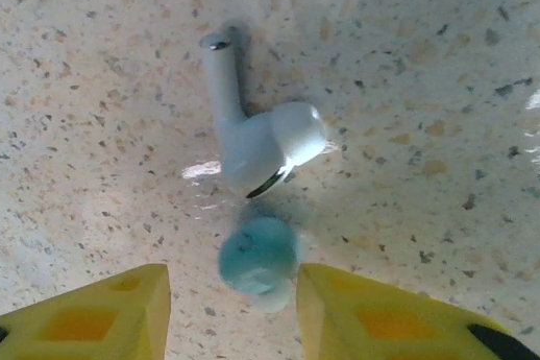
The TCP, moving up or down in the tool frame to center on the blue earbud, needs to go 0.6 centimeters up.
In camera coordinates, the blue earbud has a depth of 9.3 centimeters.
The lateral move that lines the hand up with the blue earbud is 0.5 centimeters right.
